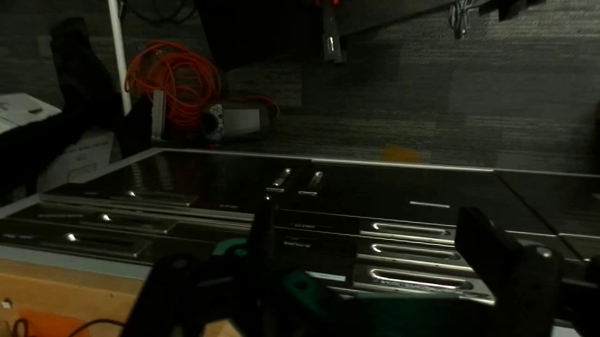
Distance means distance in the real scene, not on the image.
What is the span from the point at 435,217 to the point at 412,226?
80 mm

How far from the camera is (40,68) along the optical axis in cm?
156.8

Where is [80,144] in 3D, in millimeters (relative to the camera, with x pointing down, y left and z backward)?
(-111, 947, -1477)

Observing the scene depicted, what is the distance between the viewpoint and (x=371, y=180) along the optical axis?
1.012 m

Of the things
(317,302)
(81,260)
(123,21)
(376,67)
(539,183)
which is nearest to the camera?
(317,302)

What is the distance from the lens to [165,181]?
97.5cm

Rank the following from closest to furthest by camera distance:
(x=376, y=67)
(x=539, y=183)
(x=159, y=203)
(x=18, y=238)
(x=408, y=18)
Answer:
(x=408, y=18) → (x=18, y=238) → (x=159, y=203) → (x=539, y=183) → (x=376, y=67)

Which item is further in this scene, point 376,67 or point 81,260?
point 376,67

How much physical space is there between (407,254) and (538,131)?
907 millimetres

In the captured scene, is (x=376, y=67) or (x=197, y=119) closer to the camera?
(x=376, y=67)

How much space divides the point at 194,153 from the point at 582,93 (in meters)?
1.363

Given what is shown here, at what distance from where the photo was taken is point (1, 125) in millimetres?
1209

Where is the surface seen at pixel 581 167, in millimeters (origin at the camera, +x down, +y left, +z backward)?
(-10, -978, -1204)

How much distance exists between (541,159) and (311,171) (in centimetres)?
83.3

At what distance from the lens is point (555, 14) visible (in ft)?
3.536

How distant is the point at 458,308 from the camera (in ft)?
0.299

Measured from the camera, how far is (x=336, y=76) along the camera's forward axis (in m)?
1.289

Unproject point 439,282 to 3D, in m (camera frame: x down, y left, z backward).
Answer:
(0.177, -0.219, -0.545)

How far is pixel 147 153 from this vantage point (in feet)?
4.280

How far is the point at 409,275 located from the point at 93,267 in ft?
1.710

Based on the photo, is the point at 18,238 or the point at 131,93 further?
the point at 131,93

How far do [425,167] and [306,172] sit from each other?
15.88 inches

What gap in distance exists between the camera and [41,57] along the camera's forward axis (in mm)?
1550
